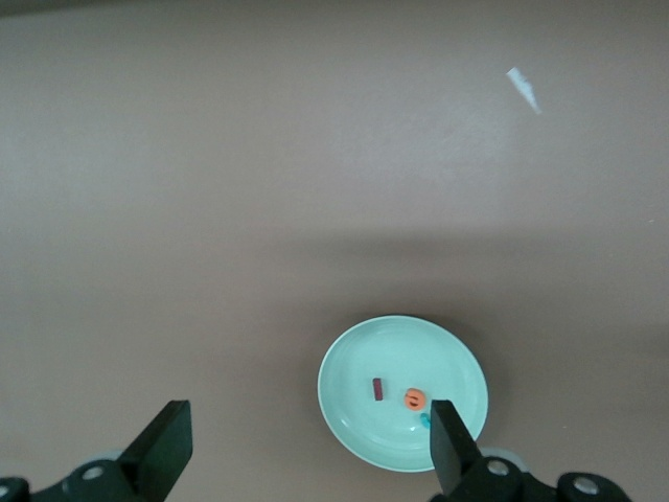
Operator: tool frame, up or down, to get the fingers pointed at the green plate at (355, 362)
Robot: down
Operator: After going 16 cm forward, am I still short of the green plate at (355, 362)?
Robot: yep
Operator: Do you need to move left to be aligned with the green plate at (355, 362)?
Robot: nope
